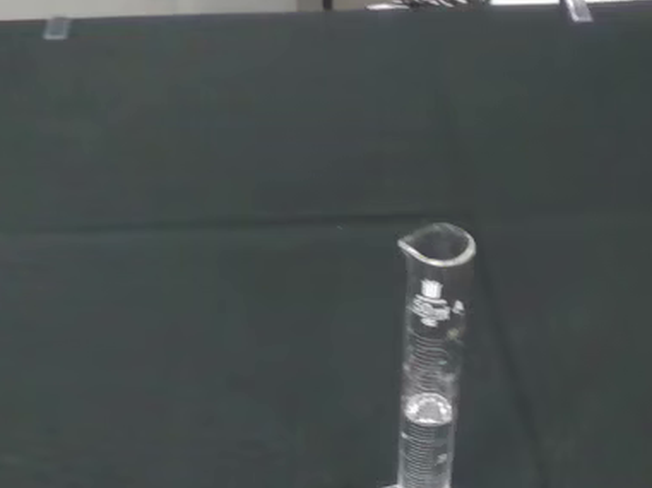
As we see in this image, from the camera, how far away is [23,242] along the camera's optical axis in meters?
0.76

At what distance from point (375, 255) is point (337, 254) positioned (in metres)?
0.03

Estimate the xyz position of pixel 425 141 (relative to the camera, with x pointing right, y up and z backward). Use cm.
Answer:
(8.1, 8.4, -85.7)

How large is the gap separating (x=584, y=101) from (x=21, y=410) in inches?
21.07

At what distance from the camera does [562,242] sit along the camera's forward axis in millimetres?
751

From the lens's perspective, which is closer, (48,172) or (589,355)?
(589,355)

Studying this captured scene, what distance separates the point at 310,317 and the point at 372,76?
12.69 inches

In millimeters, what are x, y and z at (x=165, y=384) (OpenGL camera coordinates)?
(-99, -87, -647)

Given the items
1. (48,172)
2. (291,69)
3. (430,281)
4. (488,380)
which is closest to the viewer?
(430,281)

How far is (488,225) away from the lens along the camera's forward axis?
0.77 meters

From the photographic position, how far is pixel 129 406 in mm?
632

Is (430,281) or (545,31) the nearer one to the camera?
(430,281)

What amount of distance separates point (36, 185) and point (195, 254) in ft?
0.51

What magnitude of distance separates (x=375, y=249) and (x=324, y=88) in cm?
23.0

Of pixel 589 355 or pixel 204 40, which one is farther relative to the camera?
pixel 204 40

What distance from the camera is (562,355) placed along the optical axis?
661 mm

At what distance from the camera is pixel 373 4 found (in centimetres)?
231.8

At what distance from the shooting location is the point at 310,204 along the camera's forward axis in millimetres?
790

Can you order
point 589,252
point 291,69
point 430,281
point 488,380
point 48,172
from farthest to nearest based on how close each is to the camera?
point 291,69, point 48,172, point 589,252, point 488,380, point 430,281

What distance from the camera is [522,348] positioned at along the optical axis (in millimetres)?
666

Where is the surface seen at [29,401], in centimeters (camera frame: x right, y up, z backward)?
(-17.8, -9.5, -63.7)

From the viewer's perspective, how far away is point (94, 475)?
1.944 ft

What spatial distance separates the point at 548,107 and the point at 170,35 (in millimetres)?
363
